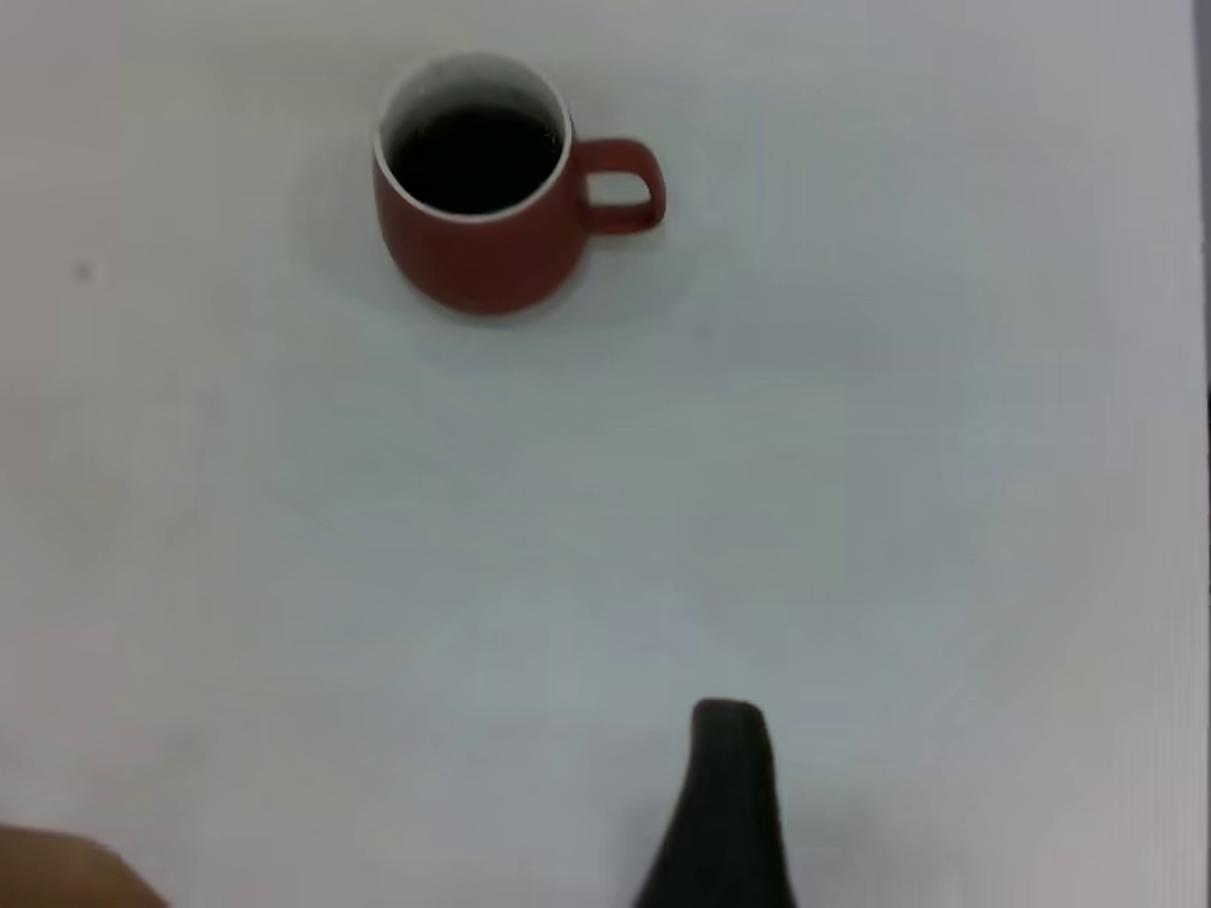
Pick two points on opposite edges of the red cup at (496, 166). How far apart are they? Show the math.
True span ≈ 10.9 cm
Endpoints: (429, 61), (567, 276)
Apparent span = √((567 - 429)² + (276 - 61)²) = 255 px
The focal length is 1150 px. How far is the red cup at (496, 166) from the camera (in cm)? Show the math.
Depth = focal length · true span / apparent span = 1150 · 10.9 / 255 = 49.2 cm
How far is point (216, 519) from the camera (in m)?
0.51
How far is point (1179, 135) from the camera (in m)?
0.59
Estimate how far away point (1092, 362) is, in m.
0.55
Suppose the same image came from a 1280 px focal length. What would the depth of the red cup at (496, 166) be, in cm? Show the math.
Depth = focal length · true span / apparent span = 1280 · 10.9 / 255 = 54.7 cm
